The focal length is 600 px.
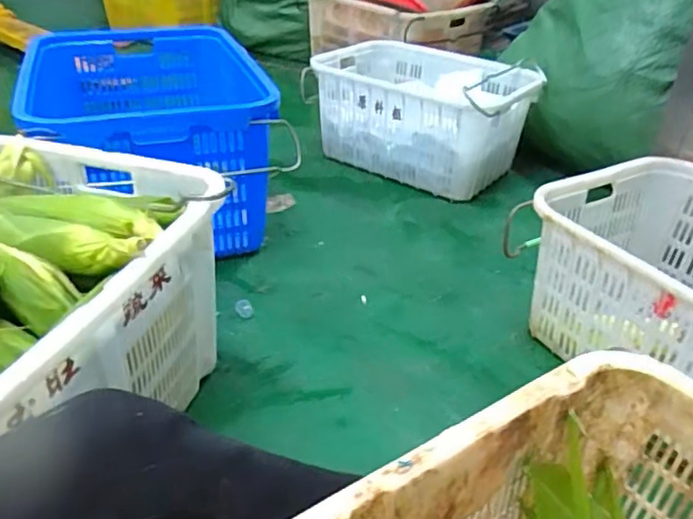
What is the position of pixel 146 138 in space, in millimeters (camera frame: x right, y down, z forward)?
(-379, -229, 1143)

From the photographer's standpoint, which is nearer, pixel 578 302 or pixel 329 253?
pixel 578 302

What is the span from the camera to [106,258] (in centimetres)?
75.3

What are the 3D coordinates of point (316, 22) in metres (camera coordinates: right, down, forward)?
(-0.119, -0.931, 2.361)

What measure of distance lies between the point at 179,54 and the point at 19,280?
1112 millimetres

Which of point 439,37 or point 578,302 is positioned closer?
point 578,302

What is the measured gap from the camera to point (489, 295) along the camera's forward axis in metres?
1.277

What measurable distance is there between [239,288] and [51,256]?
53.7cm

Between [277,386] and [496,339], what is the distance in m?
0.425

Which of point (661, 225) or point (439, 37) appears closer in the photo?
point (661, 225)

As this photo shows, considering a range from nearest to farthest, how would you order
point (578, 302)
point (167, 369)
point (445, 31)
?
1. point (167, 369)
2. point (578, 302)
3. point (445, 31)

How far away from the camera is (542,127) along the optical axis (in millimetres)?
1732

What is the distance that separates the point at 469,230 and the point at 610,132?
476 millimetres

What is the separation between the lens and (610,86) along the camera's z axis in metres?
1.552

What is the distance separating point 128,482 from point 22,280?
1.304ft

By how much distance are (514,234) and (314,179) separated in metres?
0.671

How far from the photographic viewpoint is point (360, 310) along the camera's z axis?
1247 mm

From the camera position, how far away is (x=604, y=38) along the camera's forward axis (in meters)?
1.564

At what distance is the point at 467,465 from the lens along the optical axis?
506 mm

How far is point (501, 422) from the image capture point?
1.711ft

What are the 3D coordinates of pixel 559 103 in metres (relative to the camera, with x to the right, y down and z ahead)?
(0.587, -0.432, 1.662)

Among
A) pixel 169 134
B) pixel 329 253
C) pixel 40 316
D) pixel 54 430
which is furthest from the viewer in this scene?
pixel 329 253

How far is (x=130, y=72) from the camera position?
1722 millimetres
